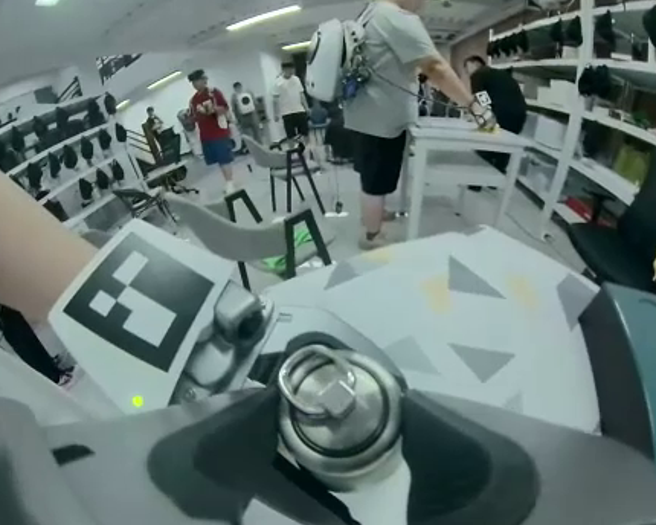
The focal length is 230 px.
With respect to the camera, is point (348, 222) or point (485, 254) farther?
point (348, 222)

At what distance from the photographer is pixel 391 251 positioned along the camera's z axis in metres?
0.372

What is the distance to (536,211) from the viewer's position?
5.678 feet

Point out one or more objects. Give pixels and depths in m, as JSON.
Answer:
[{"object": "steel lid", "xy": [337, 409], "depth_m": 0.082}]

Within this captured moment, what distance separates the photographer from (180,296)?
10.4 cm

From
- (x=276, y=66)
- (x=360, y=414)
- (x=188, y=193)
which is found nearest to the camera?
(x=360, y=414)

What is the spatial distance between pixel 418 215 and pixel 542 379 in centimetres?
114.6

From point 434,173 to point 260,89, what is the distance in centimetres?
507.8

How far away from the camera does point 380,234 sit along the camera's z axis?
5.611ft

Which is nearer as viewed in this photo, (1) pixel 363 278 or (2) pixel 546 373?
(2) pixel 546 373

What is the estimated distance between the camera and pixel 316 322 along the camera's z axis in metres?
0.158

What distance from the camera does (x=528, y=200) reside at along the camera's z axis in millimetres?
1900

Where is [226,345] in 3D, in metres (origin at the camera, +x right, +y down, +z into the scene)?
(-0.056, 0.045, 0.117)

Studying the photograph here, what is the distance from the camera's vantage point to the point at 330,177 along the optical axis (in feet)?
9.562

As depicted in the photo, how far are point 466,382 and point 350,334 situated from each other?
0.144m

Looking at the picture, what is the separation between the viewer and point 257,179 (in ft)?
10.861

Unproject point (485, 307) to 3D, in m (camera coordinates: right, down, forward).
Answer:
(0.204, 0.057, 0.254)

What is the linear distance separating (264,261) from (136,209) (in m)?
2.972
